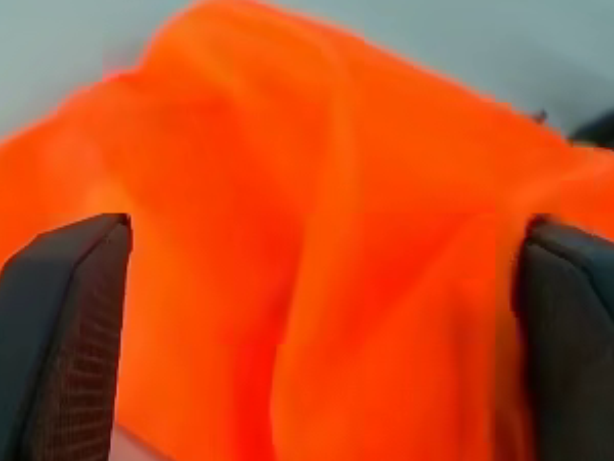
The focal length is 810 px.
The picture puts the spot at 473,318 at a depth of 92 mm.
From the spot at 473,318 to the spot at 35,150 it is 128 mm.
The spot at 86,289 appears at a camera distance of 78 mm.
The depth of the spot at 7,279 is 76 mm.
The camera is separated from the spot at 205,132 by 185 mm.
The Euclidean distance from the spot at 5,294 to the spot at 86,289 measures 8 mm.
